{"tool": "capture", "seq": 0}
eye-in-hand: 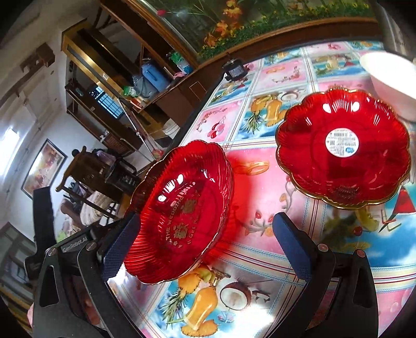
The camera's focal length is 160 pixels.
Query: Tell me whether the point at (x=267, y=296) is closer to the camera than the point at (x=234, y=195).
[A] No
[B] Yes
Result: [B]
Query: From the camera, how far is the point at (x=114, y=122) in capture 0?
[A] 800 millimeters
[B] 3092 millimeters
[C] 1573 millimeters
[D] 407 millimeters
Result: [B]
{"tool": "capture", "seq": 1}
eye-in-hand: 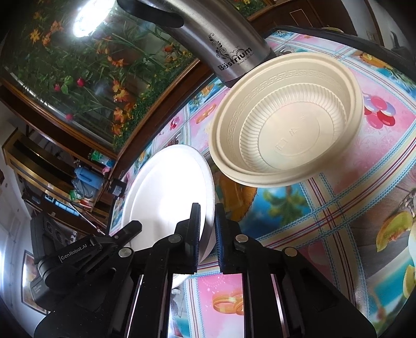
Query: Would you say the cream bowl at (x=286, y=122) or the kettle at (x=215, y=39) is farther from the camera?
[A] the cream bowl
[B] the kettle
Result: [B]
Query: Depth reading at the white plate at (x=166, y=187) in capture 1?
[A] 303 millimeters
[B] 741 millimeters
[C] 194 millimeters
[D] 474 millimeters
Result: [C]
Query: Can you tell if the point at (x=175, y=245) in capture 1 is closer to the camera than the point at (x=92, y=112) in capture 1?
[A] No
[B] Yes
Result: [B]
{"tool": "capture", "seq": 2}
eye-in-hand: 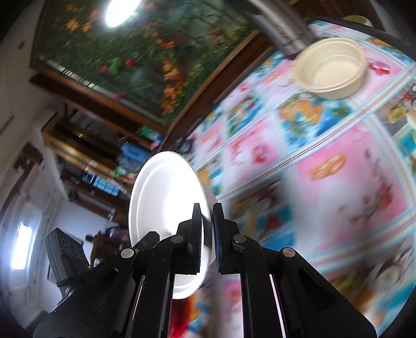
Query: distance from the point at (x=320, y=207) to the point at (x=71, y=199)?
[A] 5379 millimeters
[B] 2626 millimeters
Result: [A]
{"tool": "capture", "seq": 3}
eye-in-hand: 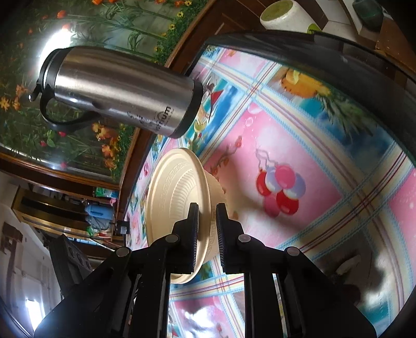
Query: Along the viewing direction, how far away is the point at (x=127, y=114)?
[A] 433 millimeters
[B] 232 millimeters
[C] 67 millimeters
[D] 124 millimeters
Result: [B]
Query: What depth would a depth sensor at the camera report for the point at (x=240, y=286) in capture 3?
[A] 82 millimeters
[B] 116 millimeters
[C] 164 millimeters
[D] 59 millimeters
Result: [B]
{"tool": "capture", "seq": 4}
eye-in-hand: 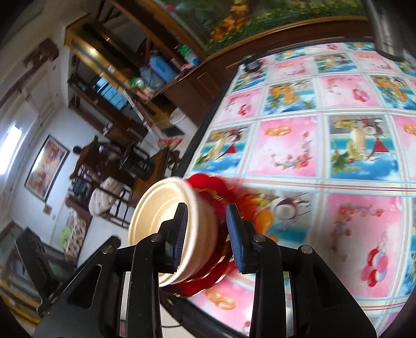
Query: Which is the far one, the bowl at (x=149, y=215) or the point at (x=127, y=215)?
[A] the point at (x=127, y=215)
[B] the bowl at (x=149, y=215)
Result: [A]
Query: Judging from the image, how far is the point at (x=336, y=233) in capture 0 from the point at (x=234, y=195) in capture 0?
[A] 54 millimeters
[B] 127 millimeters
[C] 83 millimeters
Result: [B]
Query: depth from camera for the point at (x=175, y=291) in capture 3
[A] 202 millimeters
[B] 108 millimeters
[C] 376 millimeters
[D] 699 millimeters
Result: [A]
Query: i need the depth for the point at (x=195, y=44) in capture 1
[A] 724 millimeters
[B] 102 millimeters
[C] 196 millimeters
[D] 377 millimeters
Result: [C]
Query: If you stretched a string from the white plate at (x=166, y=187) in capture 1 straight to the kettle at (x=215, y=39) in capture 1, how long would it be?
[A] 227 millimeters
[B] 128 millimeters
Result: [A]
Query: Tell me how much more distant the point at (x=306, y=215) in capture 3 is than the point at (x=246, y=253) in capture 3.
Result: 23 millimeters.
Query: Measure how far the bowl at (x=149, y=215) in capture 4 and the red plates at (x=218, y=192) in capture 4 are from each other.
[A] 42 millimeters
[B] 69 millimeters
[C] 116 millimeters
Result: [C]
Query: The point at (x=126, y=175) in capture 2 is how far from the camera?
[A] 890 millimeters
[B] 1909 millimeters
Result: [B]
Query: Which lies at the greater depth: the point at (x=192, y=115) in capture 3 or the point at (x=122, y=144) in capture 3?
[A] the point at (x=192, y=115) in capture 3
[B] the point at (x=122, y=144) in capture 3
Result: [B]
